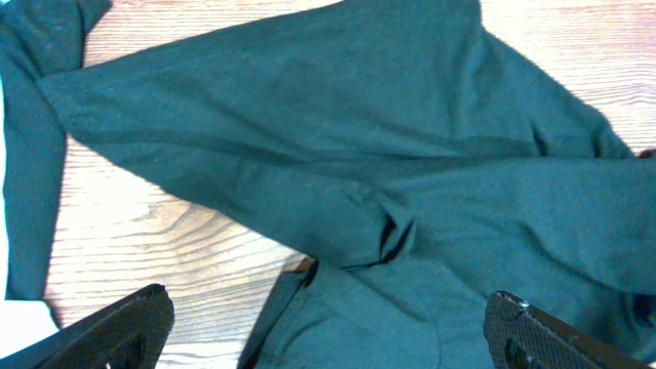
the spot at pixel (505, 271) depth from viewpoint ... 322mm
the spot at pixel (310, 232) depth value ... 300mm
closer one (the spot at pixel (479, 296), the spot at pixel (56, 146)) ... The spot at pixel (56, 146)
the spot at pixel (56, 146) distance from the spot at pixel (505, 271) ... 414mm
d(the spot at pixel (409, 83), the spot at pixel (310, 232)) ... 167mm
the spot at pixel (409, 83) camera depth ... 313mm
Euclidean distance the spot at pixel (479, 296) to the spot at pixel (138, 35) ... 390mm
